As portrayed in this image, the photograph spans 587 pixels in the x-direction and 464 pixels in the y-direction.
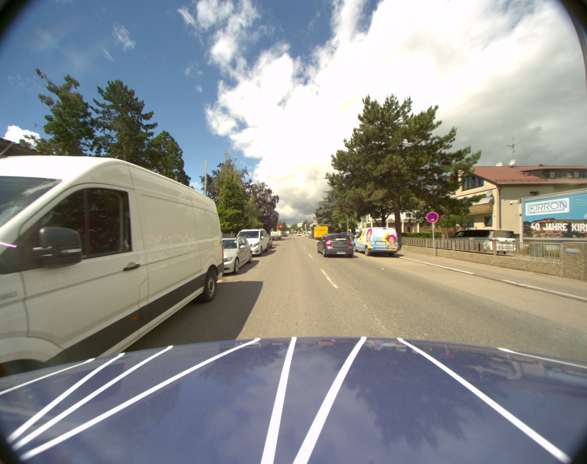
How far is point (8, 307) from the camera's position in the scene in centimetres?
137

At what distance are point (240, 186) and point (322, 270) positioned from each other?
18.4 metres

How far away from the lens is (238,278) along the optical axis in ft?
25.5

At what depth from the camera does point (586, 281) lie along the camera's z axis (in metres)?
6.00

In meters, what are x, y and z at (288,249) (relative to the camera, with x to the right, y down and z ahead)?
(-0.55, 1.44, 19.69)

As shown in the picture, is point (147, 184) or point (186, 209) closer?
point (147, 184)

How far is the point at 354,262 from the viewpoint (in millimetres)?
11029

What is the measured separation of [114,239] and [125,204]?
466 mm

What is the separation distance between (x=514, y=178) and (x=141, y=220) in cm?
3537

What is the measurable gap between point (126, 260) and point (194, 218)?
1985mm

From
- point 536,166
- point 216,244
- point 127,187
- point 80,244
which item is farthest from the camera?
point 536,166

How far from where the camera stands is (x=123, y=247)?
94.3 inches

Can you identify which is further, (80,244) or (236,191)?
(236,191)

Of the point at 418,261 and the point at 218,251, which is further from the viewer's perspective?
the point at 418,261

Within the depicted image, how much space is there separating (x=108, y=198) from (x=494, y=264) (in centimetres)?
1242

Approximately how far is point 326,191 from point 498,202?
34.8 m

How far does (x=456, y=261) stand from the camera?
10.7 m

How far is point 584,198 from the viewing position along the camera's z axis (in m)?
13.7

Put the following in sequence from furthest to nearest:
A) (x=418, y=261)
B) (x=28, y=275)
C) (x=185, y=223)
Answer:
(x=418, y=261)
(x=185, y=223)
(x=28, y=275)

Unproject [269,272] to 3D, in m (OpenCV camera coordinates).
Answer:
(-1.07, 1.63, 8.86)

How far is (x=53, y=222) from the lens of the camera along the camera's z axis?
1.74 metres

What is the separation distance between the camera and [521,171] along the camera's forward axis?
2584cm

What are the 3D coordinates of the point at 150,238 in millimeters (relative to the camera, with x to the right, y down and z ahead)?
(-1992, 65, 2849)
